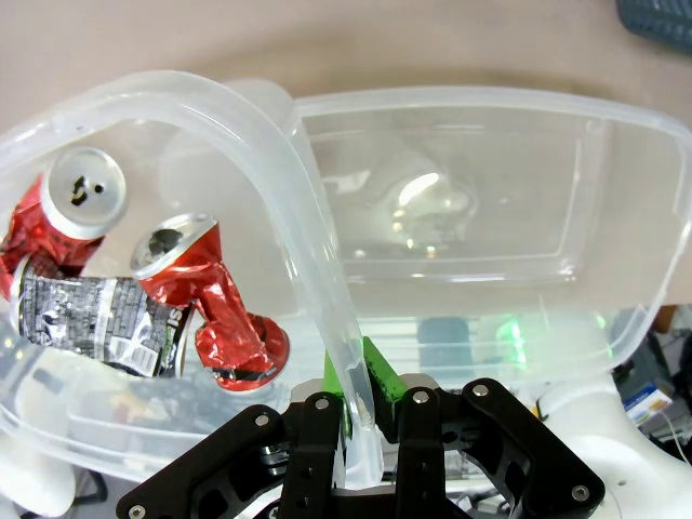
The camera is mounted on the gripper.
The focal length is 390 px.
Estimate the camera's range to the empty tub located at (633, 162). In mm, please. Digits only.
259
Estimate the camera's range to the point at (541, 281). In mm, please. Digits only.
340
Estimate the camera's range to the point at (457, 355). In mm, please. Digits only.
385
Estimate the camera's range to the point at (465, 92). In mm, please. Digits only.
251
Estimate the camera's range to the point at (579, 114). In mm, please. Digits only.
245
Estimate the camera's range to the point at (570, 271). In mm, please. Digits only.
331
